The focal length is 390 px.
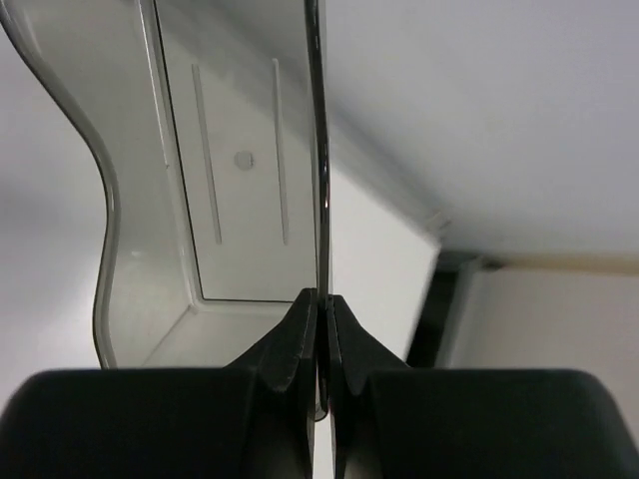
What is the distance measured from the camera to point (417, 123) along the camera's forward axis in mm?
453

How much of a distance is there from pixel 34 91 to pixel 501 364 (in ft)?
2.34

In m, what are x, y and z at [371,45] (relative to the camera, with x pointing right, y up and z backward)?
(0.043, 0.188, -0.370)

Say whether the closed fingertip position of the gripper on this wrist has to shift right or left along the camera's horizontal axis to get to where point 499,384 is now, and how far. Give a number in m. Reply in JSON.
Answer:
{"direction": "right", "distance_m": 0.018}

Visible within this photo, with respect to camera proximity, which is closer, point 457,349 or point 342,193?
point 342,193

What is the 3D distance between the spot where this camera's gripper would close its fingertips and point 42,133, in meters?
0.28

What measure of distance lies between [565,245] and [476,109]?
33.4cm

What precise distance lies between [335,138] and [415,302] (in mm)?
266

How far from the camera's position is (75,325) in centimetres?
31.2

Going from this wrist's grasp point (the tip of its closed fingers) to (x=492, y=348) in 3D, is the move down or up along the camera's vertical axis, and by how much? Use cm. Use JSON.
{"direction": "down", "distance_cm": 16.2}

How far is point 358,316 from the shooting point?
50.6 centimetres

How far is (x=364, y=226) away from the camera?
1.667ft

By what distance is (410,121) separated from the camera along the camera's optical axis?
1.495 feet

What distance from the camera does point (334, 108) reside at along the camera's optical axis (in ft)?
1.55

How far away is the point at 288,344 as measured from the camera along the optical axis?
0.09 m

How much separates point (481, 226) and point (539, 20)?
397 millimetres

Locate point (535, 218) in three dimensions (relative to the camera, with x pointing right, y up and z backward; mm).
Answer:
(298, 38, -557)

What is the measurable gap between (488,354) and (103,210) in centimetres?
63.5

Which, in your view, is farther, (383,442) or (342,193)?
(342,193)

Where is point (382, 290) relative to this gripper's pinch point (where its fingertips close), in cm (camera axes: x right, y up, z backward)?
(7.9, -4.1, -38.3)

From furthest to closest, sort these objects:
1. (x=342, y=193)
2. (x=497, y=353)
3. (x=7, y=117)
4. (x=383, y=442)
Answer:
1. (x=497, y=353)
2. (x=342, y=193)
3. (x=7, y=117)
4. (x=383, y=442)

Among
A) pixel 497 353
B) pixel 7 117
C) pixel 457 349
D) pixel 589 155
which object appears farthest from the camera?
pixel 457 349

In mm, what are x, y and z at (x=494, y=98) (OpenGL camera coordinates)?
(161, 140, -374)

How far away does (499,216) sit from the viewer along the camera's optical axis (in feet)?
1.93

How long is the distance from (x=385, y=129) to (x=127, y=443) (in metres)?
0.49

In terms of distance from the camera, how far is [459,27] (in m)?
0.32

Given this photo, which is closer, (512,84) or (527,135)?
(512,84)
